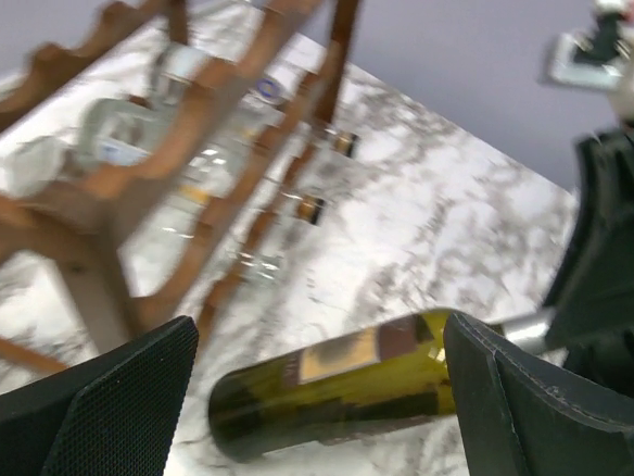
Q: How far do I shift left or right to line up with the wine bottle located at x=362, y=385? Answer in a sentence.
A: Compared with the fingertips, the wine bottle located at x=362, y=385 sits off to the side by 0.021 m right.
Q: teleop check: sideways distance from claw to the wine rack located at x=71, y=222? Answer in a sentence.
A: The left/right displacement of the wine rack located at x=71, y=222 relative to the tool tip is 0.092 m left.
Q: how far away is the wine bottle located at x=362, y=385 from the camera in this shot
Answer in a sentence.
A: The wine bottle located at x=362, y=385 appears at a camera distance of 0.309 m.
Q: From this vantage point, how far off is the wine rack located at x=71, y=222? Answer in a sentence.
A: Seen from the camera, the wine rack located at x=71, y=222 lies at a depth of 0.172 m.
